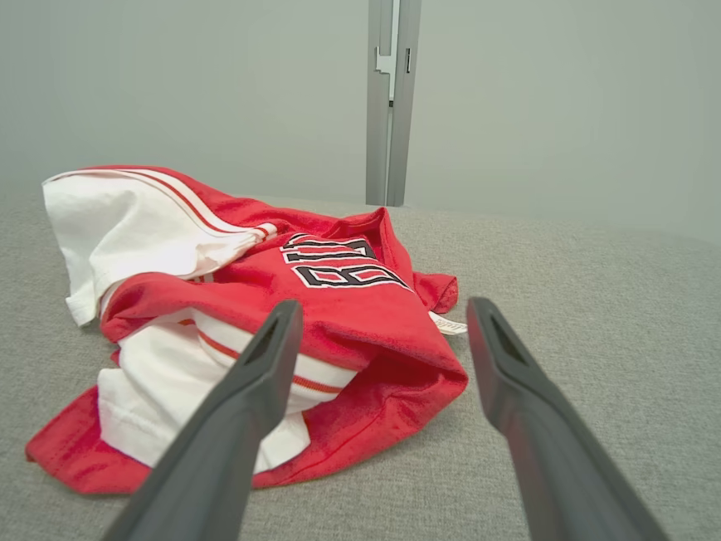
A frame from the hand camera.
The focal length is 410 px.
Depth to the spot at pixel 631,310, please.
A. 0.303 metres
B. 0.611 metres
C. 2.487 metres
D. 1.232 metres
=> A. 0.303 metres
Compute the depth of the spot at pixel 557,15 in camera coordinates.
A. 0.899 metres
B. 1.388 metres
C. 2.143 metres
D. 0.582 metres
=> D. 0.582 metres
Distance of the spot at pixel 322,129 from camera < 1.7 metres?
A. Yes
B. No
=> A. Yes
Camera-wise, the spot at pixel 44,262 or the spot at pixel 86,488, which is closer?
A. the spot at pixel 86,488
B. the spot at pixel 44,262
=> A. the spot at pixel 86,488
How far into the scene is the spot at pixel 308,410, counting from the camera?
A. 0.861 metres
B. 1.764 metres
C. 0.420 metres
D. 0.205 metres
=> D. 0.205 metres
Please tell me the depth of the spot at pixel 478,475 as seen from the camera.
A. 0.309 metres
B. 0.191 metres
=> B. 0.191 metres
